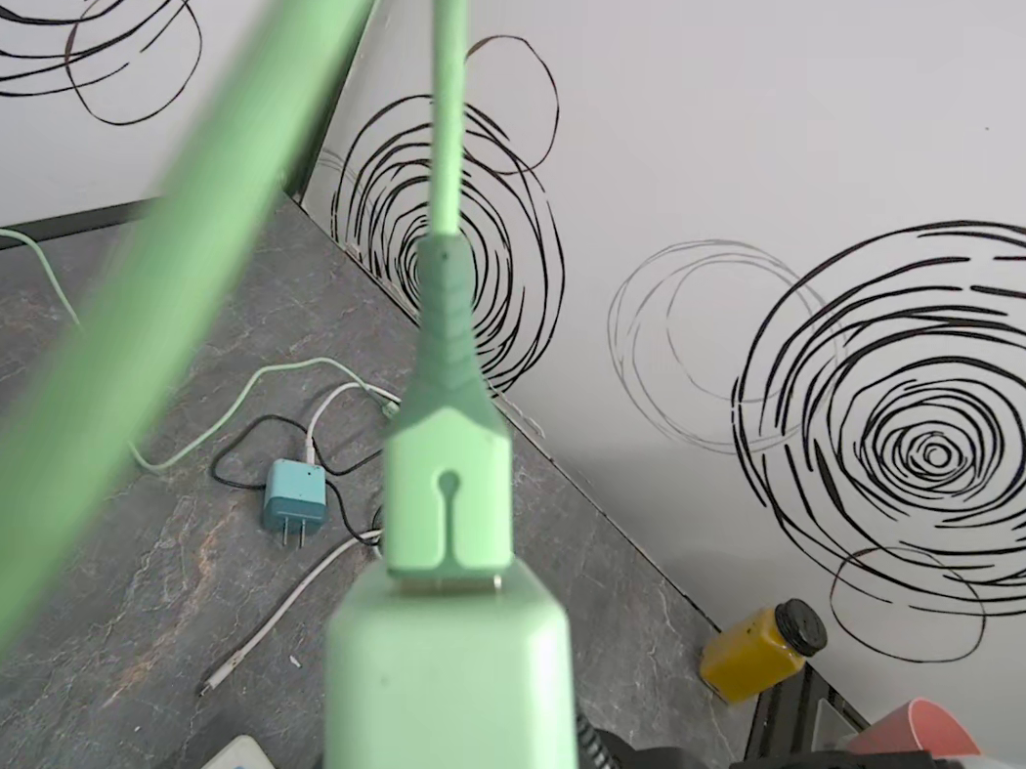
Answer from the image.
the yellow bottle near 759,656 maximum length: 112 mm.
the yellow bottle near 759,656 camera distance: 553 mm.
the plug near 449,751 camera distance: 64 mm.
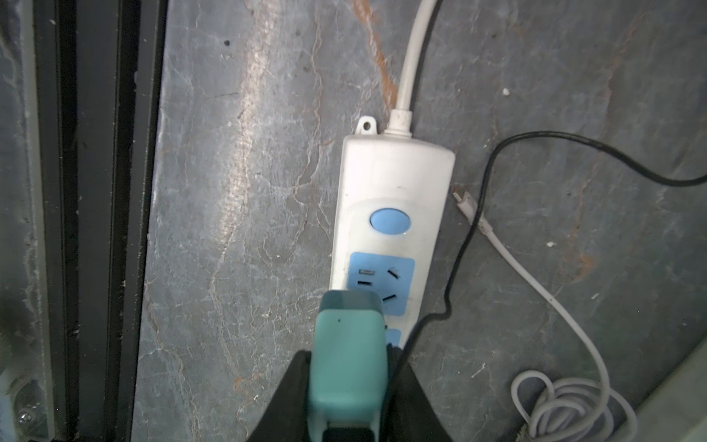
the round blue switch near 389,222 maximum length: 20 mm.
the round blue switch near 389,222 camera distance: 122 mm.
